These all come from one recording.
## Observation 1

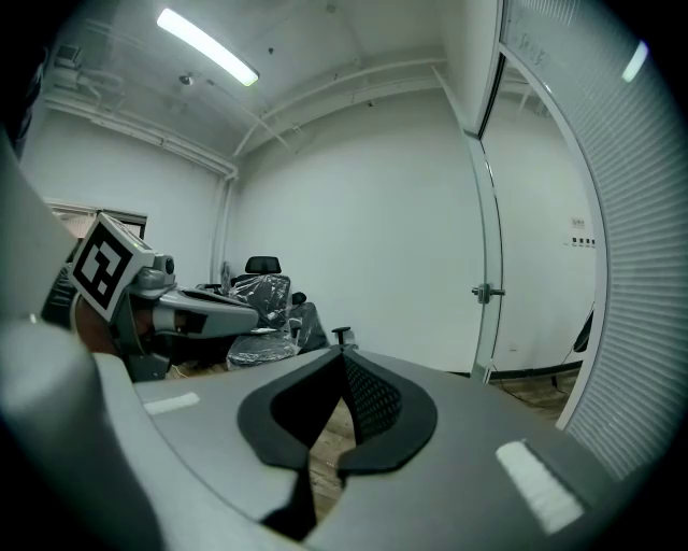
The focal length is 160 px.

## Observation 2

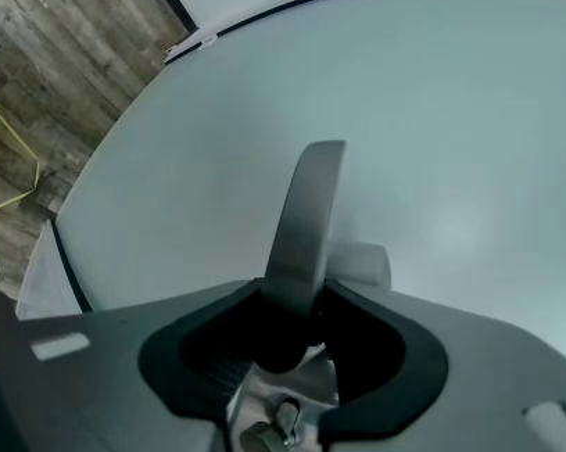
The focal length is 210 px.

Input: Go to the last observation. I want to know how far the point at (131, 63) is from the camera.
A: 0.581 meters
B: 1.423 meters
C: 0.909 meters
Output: A
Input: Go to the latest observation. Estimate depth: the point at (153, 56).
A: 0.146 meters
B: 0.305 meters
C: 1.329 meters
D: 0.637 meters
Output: D
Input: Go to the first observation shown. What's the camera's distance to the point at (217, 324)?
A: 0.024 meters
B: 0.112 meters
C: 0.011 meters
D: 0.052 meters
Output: B
